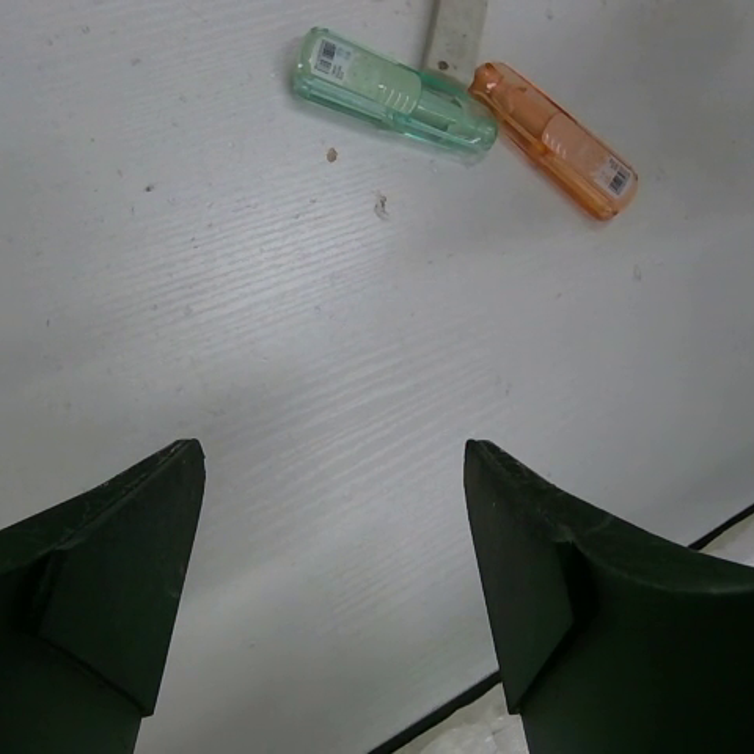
To look directly at the orange stick near (553, 139), should a person facing the camera head-on turn left or right?
A) left
B) right
A)
If the orange stick near (553, 139) were pushed a little toward the left edge of the frame, would it get farther from the centre?
A) no
B) yes
A)
